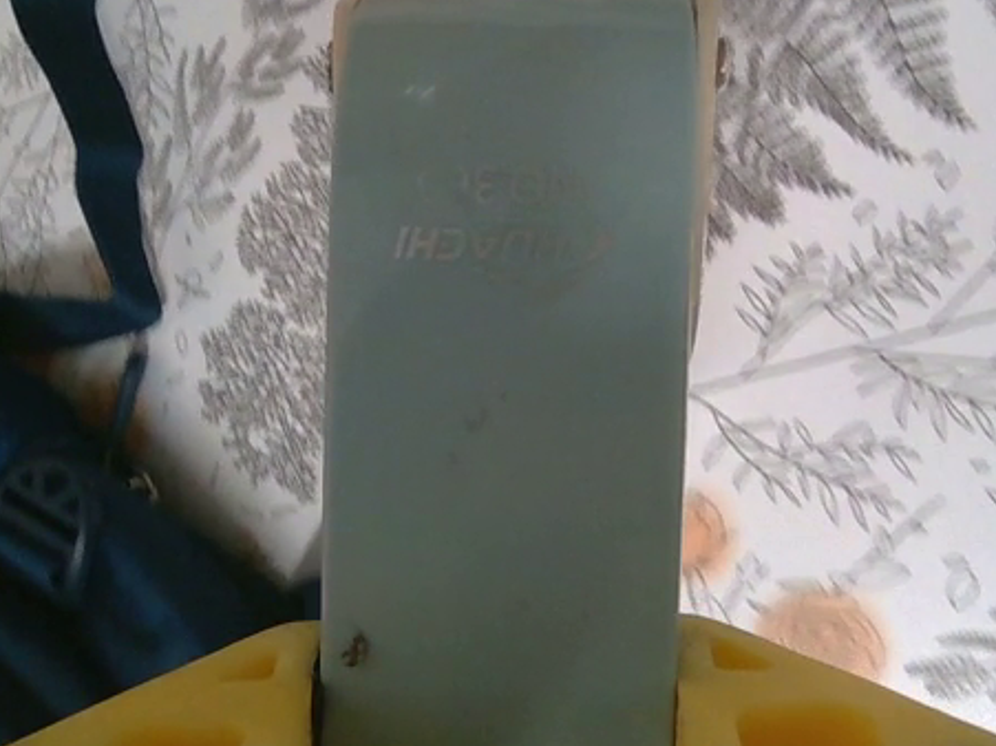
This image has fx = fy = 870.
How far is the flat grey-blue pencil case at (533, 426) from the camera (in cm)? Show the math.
Physical size ≈ 3.0 cm
Edge pixels: (325, 420), (685, 432)
Size in the image = √((685 - 325)² + (432 - 420)²) = 360 px
Distance = focal length × physical size / size in the image = 870 × 3.0 / 360 = 7.2 cm
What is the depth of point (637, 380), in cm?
7.0
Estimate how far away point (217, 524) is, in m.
0.27
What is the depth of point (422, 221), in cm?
7.2
